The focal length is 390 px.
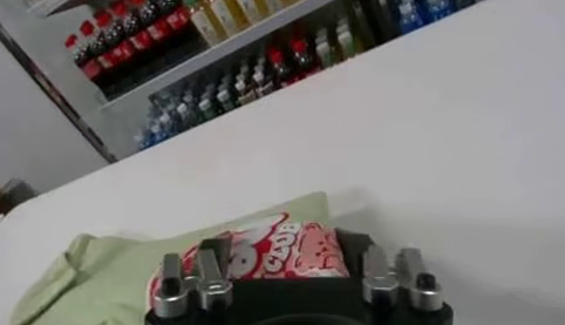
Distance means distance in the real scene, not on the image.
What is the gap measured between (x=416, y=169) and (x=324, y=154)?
8.5 cm

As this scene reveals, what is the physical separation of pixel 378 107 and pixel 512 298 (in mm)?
200

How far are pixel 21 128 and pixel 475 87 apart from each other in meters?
2.462

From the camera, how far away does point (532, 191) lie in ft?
0.676

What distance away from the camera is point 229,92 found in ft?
4.234

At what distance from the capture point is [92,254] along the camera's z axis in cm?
38.0

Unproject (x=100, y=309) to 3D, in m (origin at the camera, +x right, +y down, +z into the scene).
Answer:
(-0.147, 0.118, 0.309)

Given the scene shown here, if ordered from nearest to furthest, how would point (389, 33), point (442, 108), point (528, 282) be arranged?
1. point (528, 282)
2. point (442, 108)
3. point (389, 33)

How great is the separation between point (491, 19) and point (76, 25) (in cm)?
189.7

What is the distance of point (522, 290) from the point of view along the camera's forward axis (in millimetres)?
172

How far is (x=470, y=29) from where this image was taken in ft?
1.171

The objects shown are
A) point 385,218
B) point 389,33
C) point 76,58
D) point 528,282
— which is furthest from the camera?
point 76,58

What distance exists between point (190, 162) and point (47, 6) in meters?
1.065

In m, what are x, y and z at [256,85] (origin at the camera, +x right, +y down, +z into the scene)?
(-0.086, -0.251, 1.260)

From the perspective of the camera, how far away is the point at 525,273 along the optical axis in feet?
0.580

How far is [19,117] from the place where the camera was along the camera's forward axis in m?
2.106

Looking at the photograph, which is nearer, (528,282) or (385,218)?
(528,282)

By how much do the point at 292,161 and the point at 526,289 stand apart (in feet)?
0.663

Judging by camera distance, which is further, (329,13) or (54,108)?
(54,108)

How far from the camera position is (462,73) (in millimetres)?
315

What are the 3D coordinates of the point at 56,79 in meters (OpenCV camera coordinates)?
(-1.163, -0.429, 1.967)

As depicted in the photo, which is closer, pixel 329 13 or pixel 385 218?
pixel 385 218

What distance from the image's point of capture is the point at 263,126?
1.378ft
